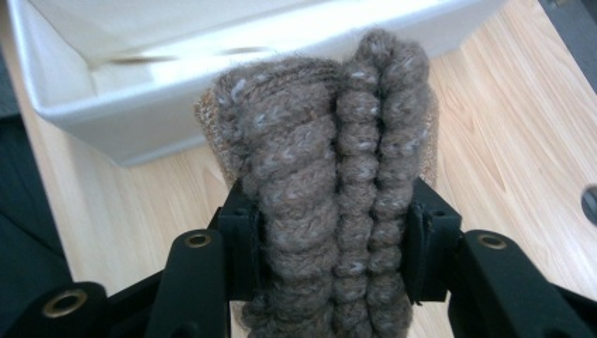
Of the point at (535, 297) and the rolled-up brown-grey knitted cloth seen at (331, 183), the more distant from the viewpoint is the rolled-up brown-grey knitted cloth seen at (331, 183).
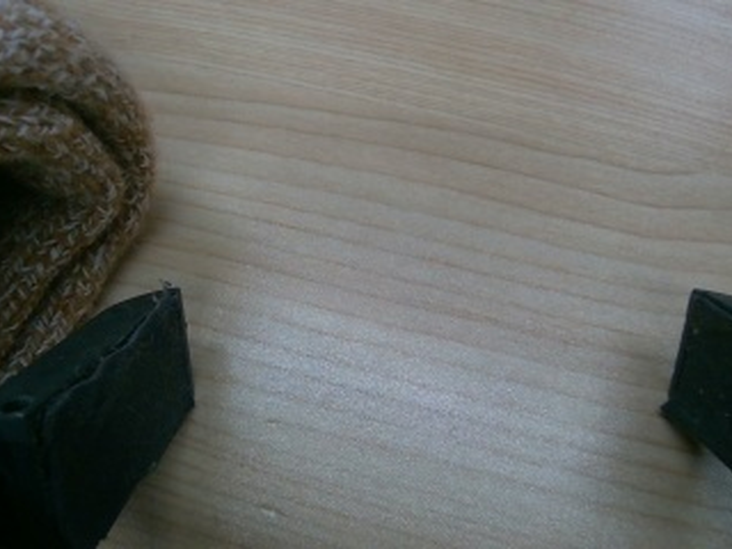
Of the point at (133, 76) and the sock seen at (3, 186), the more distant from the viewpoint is the point at (133, 76).
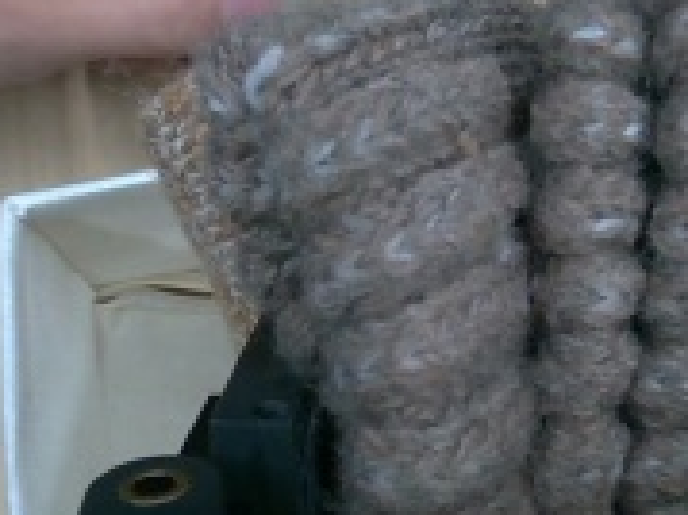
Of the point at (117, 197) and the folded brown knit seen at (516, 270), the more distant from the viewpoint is the point at (117, 197).
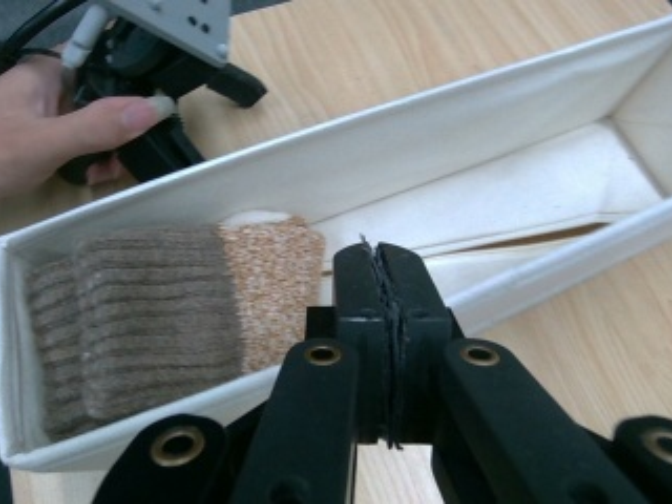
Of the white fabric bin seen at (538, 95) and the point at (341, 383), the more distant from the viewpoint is the white fabric bin seen at (538, 95).
